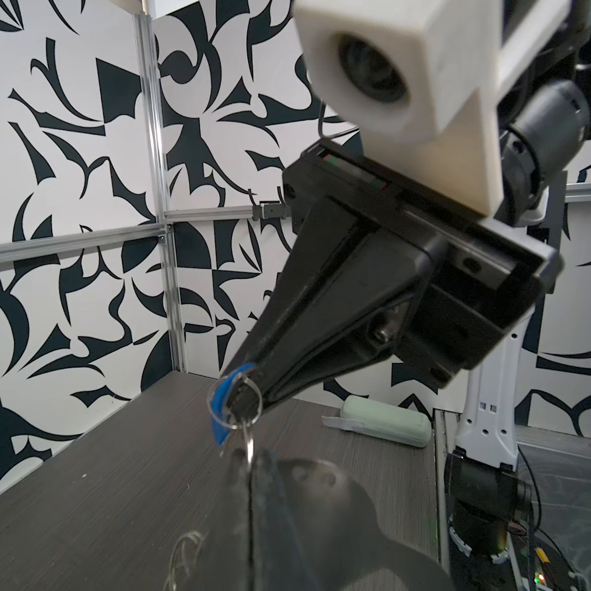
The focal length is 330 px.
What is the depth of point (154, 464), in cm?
65.6
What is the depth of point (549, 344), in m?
0.631
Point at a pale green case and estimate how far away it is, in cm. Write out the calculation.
Position in the image: (385, 422)
Opposite edges: (374, 437), (382, 403)
Size in pixels = sqrt((382 - 374)^2 + (437 - 403)^2) = 35 px
True size ≈ 7.0 cm
Distance from the camera = focal length * true size / size in pixels = 330 * 7.0 / 35 = 66.0 cm
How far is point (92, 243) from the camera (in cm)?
78.1
